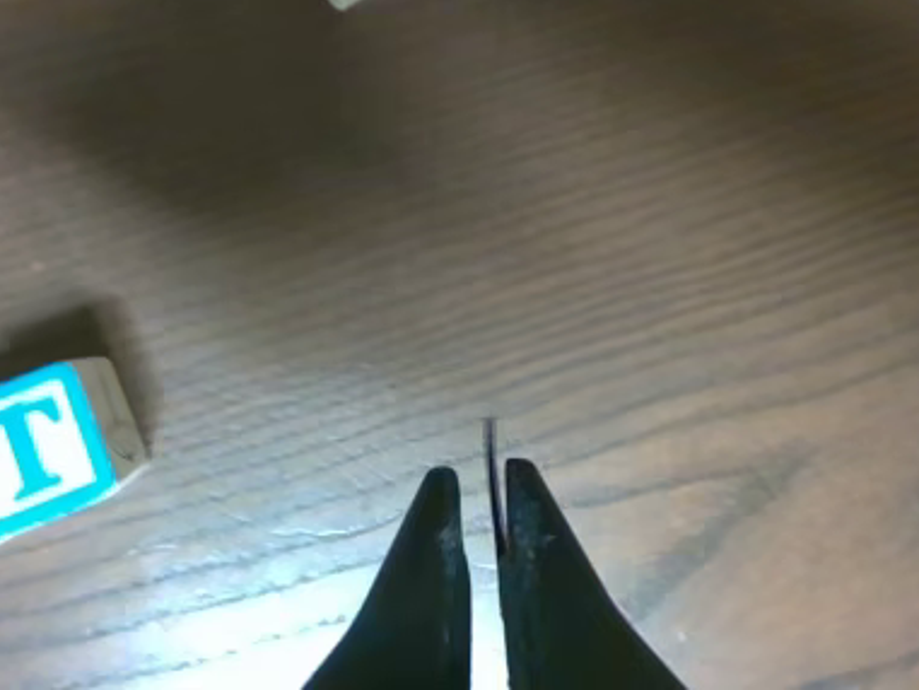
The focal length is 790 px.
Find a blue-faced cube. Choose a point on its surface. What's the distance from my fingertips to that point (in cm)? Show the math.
Where the fingertips would meet: at (463, 539), depth ≈ 9.5 cm
Blue-faced cube: at (42, 447), depth ≈ 16.3 cm
Forward = object depth - fingertip depth = 16.3 - 9.5 = 6.8 cm
Right of the fingertips ≈ -8.8 cm
Down from the fingertips ≈ 0.6 cm
Straight-line distance = √(forward² + right² + down²) = √(6.8² + (-8.8)² + 0.6²) = 11.1 cm
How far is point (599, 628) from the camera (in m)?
0.061
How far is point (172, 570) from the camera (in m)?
0.193
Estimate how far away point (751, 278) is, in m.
0.225
